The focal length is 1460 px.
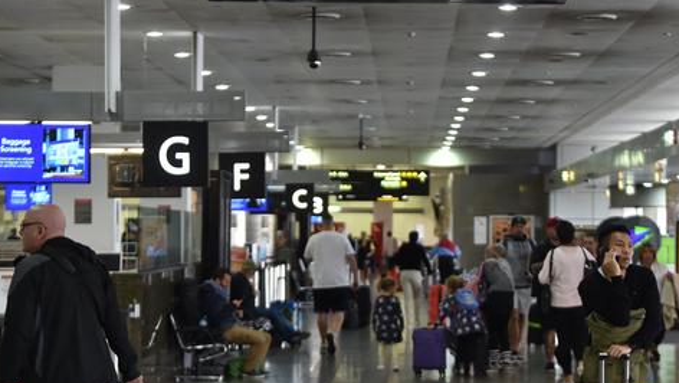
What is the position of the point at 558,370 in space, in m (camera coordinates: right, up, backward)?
(2.45, -2.00, -16.24)

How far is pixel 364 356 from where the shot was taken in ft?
60.8

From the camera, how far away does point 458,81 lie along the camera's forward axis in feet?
79.1

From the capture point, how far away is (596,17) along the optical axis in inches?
669

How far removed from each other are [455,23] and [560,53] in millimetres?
3202

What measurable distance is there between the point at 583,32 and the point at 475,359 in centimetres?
480

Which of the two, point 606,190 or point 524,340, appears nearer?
point 524,340

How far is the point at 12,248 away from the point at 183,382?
223 centimetres

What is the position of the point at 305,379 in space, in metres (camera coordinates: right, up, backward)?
(-0.36, -2.01, -15.59)

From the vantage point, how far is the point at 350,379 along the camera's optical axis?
15.6 metres

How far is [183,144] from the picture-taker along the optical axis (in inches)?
592

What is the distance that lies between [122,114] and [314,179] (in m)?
14.8

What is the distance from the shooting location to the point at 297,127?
111ft

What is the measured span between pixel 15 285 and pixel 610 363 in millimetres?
3529

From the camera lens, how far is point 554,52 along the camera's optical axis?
20255 millimetres

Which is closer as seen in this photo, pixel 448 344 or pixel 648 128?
pixel 448 344

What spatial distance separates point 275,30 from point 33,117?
576 cm

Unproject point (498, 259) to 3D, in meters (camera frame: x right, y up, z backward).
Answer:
(1.80, -0.77, -16.46)

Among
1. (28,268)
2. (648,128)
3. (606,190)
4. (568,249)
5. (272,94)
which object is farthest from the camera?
(606,190)

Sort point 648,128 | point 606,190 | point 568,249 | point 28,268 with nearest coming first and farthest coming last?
point 28,268 < point 568,249 < point 648,128 < point 606,190

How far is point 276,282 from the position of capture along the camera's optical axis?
88.6 ft

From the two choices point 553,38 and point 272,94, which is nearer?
point 553,38

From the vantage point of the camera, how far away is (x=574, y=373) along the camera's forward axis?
49.4 ft
